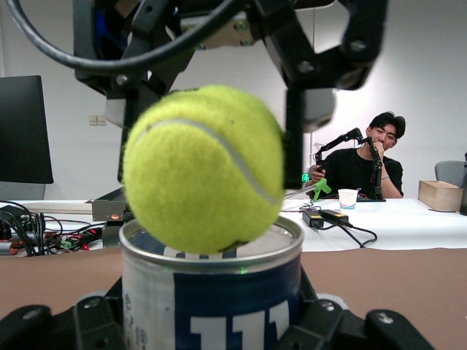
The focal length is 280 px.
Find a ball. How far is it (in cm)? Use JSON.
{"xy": [204, 167], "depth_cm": 7.9}
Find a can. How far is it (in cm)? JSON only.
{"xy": [212, 299], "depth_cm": 8.7}
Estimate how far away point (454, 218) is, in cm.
99.3
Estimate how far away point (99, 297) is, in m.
0.116
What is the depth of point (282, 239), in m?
0.122
